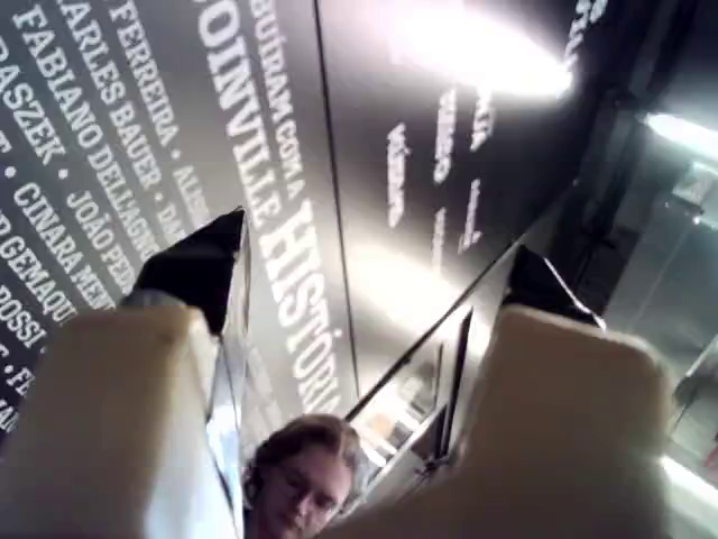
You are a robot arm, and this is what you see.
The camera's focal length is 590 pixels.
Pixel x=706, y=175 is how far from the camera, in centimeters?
165.8
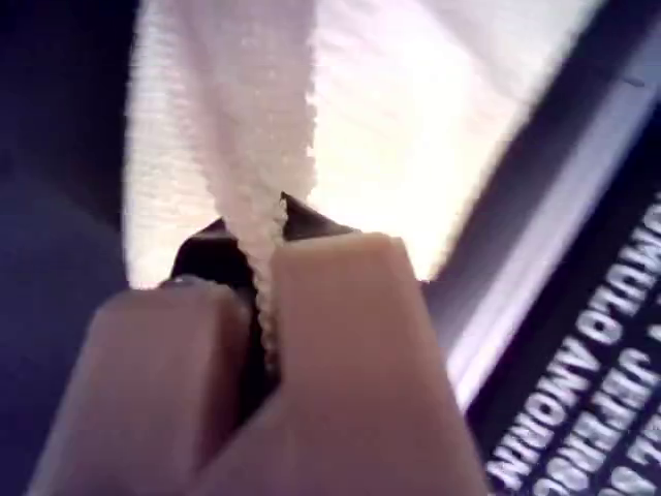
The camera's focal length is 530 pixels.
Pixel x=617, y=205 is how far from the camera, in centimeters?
44.3
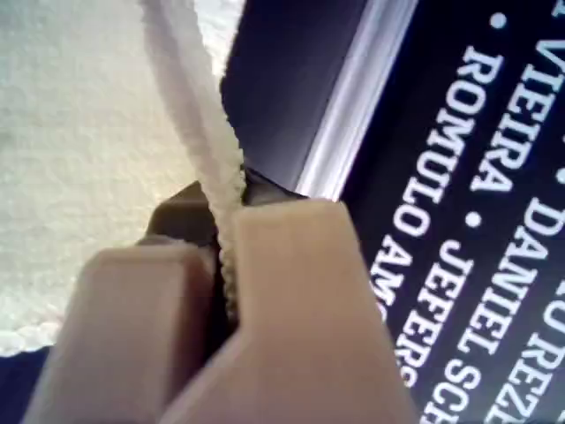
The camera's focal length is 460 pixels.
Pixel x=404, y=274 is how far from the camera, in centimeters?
37.1
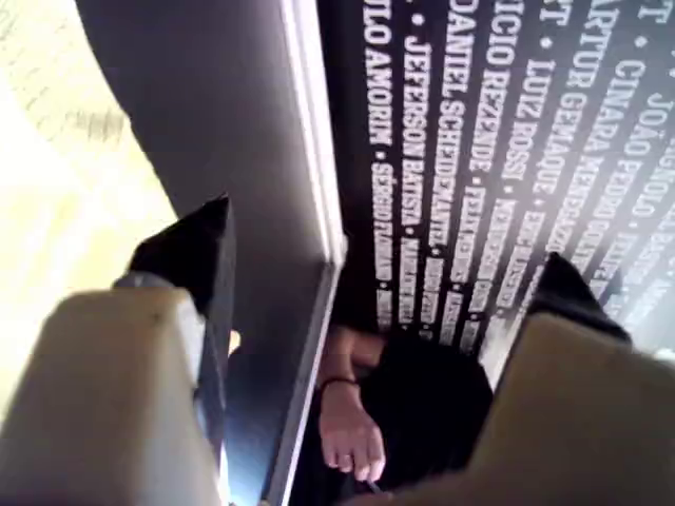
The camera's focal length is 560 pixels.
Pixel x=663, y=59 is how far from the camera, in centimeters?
56.7
